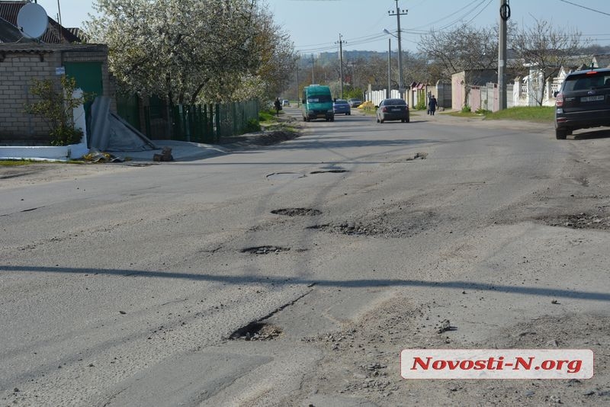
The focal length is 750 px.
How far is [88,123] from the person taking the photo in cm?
2253

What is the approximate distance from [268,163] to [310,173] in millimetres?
3284

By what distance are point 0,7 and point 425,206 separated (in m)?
42.8

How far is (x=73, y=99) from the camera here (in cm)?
2133

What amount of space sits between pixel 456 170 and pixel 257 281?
9103 millimetres

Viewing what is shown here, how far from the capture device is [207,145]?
25.8 m

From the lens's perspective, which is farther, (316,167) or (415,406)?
(316,167)

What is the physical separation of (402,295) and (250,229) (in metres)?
3.43

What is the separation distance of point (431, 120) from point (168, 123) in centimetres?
2529

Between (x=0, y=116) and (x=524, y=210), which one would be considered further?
(x=0, y=116)

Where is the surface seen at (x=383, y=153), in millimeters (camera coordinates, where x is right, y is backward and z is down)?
(2119, -20250, -1341)

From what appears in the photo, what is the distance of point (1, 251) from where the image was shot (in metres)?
8.47

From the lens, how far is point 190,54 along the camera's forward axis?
2669 cm

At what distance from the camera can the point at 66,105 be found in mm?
21750

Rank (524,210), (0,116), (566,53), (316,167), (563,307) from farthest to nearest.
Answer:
(566,53)
(0,116)
(316,167)
(524,210)
(563,307)

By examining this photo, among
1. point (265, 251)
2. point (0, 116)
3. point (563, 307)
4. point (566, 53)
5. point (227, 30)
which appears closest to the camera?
point (563, 307)

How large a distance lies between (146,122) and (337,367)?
23.9 metres

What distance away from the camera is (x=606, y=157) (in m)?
16.7

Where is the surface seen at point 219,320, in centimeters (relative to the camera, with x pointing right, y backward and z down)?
(-66, -581, 90)

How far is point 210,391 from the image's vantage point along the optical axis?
14.5 ft

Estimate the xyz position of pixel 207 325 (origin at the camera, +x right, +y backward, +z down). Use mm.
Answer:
(-741, -5703, 920)

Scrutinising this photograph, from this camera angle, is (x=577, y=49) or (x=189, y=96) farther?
(x=577, y=49)

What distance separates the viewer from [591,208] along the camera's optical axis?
10.1 metres
